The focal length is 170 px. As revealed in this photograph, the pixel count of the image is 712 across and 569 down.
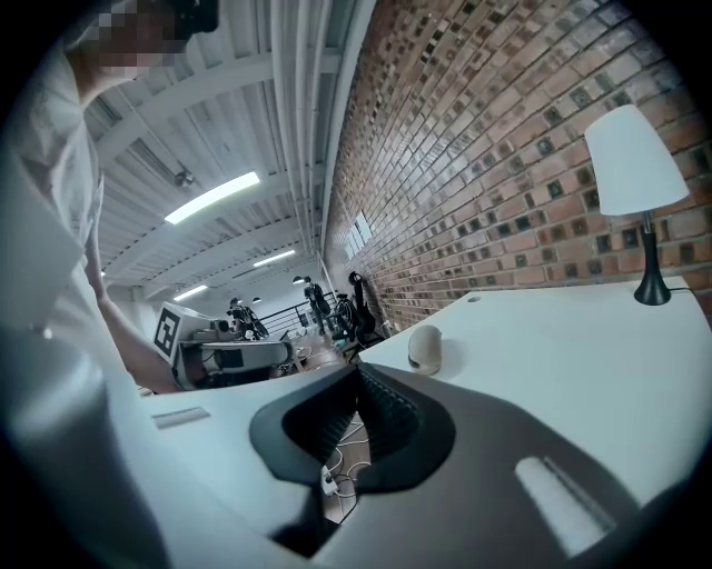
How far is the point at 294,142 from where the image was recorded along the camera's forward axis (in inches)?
56.45

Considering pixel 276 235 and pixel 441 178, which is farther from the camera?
pixel 276 235

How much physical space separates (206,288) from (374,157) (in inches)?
207.43

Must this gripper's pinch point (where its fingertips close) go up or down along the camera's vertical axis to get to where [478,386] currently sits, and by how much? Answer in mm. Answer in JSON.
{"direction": "down", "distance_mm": 136}

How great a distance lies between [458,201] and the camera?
611 millimetres

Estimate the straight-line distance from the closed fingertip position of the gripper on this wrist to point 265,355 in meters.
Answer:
0.113

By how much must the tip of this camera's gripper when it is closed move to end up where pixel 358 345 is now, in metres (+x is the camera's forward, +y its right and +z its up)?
(2.112, 0.011, -0.809)

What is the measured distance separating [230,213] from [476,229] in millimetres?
3494

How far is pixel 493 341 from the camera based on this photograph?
1.086ft

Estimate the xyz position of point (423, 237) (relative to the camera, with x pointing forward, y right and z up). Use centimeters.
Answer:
(91.6, 37.2, 25.9)

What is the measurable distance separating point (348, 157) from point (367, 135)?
434mm

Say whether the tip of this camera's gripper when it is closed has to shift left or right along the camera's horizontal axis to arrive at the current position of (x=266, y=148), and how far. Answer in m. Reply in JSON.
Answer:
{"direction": "left", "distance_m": 1.137}

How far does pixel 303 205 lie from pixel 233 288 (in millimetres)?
3194

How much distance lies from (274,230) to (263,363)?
162.85 inches

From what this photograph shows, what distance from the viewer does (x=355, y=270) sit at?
2543 mm

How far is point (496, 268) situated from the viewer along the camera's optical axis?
0.559 m

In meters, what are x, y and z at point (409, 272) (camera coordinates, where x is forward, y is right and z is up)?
(1.182, 0.371, 0.068)

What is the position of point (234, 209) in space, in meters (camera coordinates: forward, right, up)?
(2.131, -1.914, 1.122)

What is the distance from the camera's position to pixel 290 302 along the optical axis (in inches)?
162.80

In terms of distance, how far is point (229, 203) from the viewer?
2.025 m

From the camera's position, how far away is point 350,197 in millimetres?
1673

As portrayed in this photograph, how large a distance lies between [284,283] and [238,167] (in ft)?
9.871

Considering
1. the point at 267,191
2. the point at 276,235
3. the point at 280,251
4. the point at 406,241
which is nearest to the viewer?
the point at 406,241

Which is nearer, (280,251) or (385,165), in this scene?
(385,165)

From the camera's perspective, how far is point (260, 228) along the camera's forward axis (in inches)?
137.82

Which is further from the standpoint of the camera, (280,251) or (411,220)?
(280,251)

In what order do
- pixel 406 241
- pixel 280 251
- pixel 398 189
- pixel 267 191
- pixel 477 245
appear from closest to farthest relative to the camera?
pixel 477 245 < pixel 398 189 < pixel 406 241 < pixel 267 191 < pixel 280 251
